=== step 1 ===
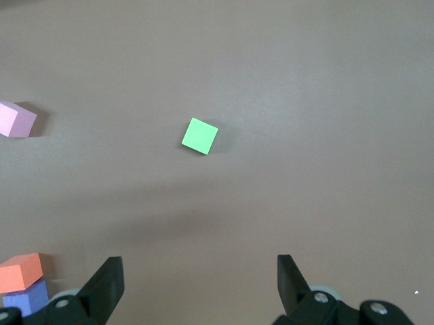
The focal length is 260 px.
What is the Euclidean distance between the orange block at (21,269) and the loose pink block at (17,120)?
12.9 inches
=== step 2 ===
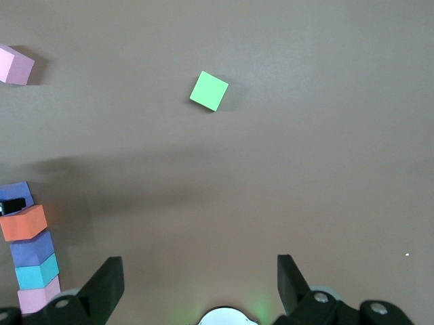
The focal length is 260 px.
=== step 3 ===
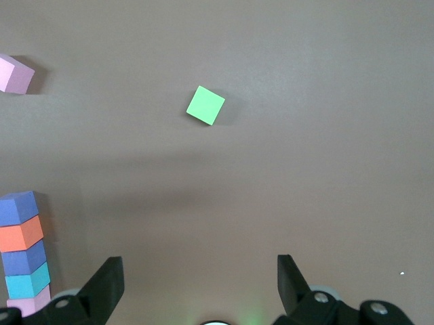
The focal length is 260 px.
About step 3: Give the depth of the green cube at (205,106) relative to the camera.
21.3 inches
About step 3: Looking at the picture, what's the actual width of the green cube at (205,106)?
2.4 inches
